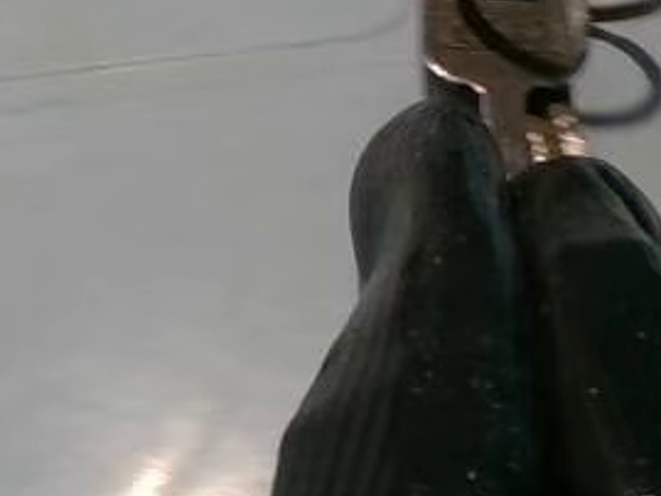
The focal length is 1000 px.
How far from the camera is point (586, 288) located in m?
0.068

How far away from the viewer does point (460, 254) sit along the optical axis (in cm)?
7.1

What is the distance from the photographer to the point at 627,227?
7.5 cm

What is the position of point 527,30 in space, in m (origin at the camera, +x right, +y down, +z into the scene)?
(0.023, -0.025, 0.113)

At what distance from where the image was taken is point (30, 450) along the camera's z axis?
101 millimetres

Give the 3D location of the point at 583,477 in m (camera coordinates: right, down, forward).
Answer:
(0.016, 0.014, 0.061)

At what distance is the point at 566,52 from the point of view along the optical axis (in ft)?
0.363

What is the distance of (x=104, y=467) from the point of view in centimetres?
10.0

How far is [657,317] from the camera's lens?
0.065 m

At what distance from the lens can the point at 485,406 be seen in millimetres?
62

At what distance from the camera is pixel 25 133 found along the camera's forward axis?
12.6 centimetres
